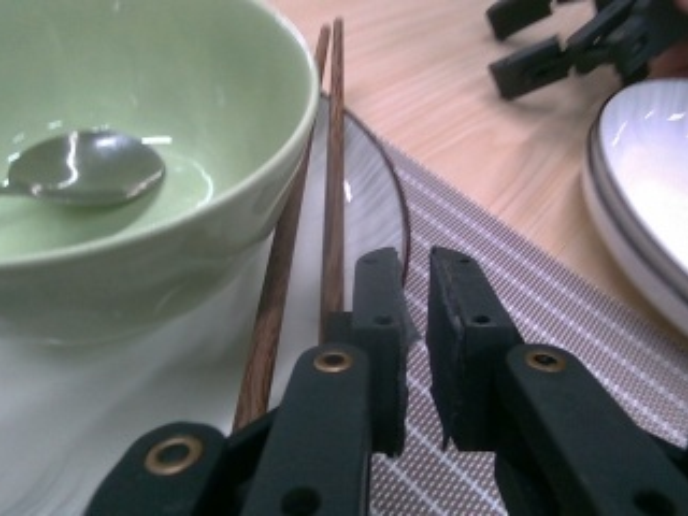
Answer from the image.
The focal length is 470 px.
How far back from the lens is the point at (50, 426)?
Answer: 4.9 inches
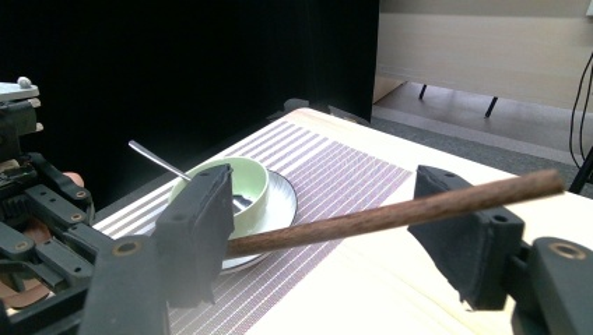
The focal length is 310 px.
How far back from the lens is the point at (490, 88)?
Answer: 53.7 inches
